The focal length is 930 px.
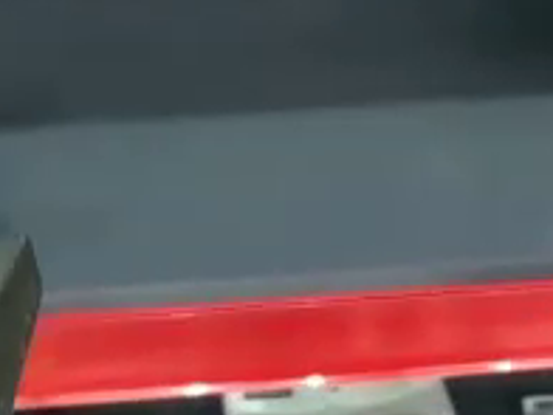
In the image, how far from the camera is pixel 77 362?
384 mm

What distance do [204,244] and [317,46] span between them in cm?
18.7

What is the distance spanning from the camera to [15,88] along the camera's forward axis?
0.529 m

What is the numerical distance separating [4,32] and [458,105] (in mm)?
281

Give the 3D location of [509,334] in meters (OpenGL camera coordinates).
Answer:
(0.097, -0.053, -0.378)

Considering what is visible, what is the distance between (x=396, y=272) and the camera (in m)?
0.383

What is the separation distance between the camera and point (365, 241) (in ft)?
1.315

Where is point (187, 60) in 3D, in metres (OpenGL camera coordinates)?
(-0.049, 0.082, -0.545)

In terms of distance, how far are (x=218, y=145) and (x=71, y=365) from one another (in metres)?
0.142

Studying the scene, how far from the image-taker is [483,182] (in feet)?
1.412

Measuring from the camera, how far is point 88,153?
0.471 metres

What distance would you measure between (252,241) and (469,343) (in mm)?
103

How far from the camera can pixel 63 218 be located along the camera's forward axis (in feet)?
1.402

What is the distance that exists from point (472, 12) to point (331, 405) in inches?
12.39

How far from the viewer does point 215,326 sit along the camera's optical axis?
0.378 meters

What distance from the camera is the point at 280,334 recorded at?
1.243 feet

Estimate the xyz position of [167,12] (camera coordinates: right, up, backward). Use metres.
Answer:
(-0.065, 0.118, -0.593)
